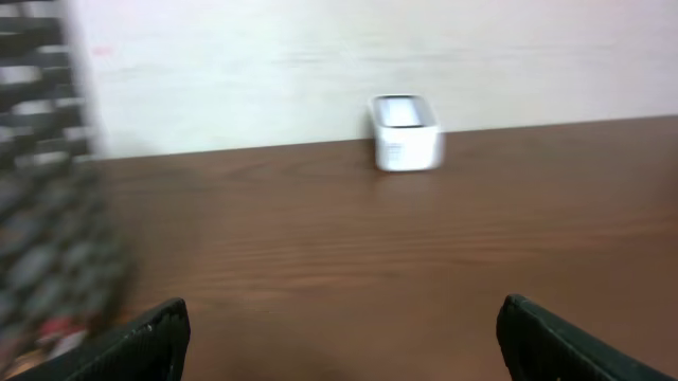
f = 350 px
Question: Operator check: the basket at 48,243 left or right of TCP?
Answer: left

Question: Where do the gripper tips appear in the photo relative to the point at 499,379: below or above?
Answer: above

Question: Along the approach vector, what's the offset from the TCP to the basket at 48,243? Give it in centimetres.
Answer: 10 centimetres

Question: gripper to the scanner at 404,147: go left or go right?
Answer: right

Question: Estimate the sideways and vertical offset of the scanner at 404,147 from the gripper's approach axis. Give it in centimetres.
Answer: right 9 centimetres; down 9 centimetres

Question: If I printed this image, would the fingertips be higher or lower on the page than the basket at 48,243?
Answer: lower

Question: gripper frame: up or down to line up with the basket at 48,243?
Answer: down

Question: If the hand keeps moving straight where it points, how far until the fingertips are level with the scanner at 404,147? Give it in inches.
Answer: 16 inches

